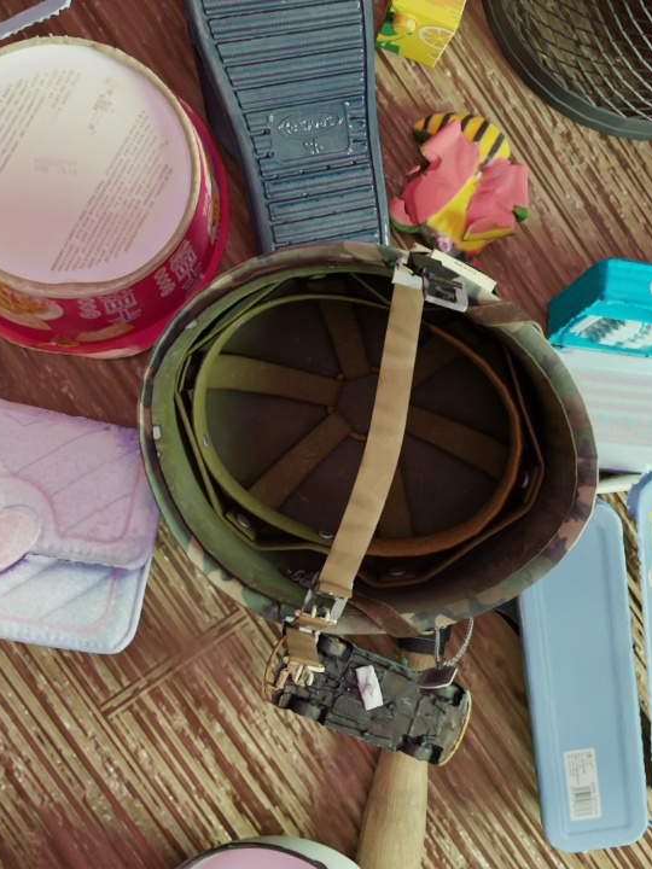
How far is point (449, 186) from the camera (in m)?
0.643
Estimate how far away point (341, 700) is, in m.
0.581
